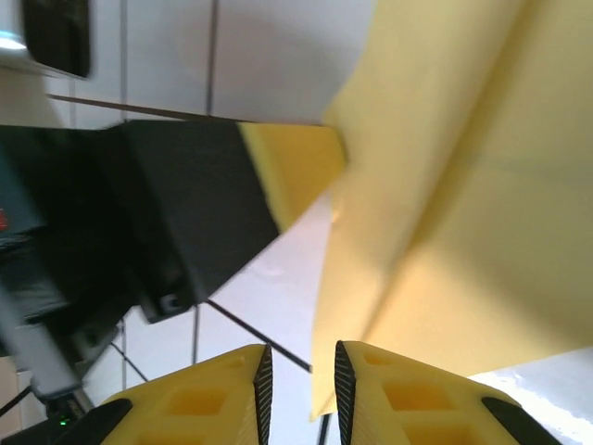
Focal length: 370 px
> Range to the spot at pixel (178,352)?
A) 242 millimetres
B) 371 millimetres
A
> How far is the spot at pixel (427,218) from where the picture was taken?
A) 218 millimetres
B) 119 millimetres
B
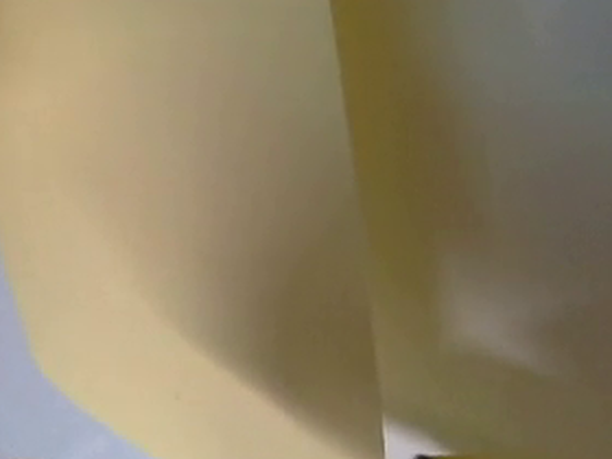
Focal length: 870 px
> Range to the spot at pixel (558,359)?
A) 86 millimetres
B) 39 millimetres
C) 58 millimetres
A
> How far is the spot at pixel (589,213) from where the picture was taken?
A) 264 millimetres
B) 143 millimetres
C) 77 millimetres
C
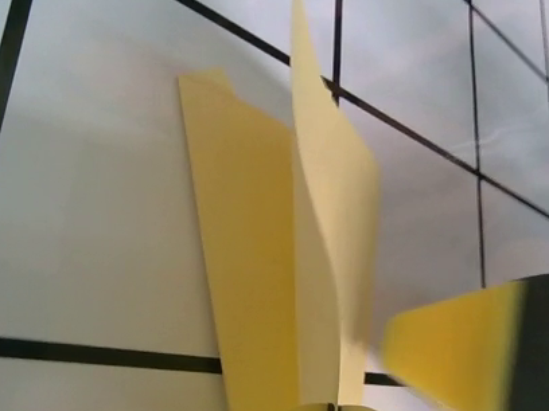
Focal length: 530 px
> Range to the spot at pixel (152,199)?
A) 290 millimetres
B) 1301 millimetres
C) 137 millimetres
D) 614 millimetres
C
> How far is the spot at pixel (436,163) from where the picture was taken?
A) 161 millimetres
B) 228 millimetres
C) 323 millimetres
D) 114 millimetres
B
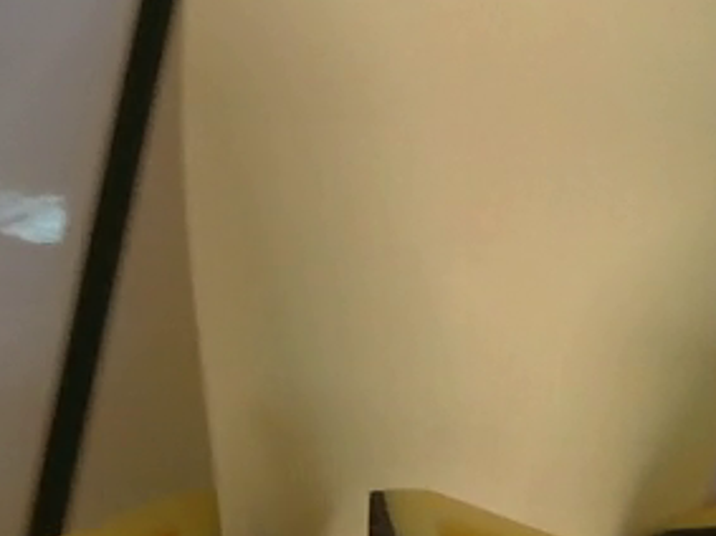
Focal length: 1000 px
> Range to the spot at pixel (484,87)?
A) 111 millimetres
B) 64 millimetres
A
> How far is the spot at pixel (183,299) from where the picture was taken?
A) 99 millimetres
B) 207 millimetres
A
